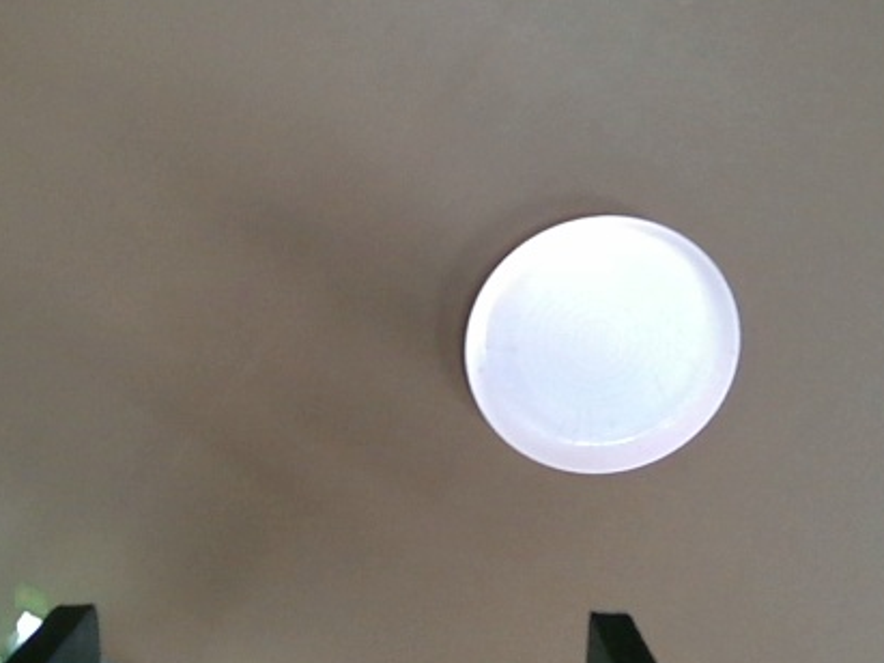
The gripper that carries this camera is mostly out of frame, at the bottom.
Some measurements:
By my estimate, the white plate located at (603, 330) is 57.8 cm from the camera.
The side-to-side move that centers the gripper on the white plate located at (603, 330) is 15.2 cm right.
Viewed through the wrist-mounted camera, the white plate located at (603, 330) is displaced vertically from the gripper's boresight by 1.0 cm up.
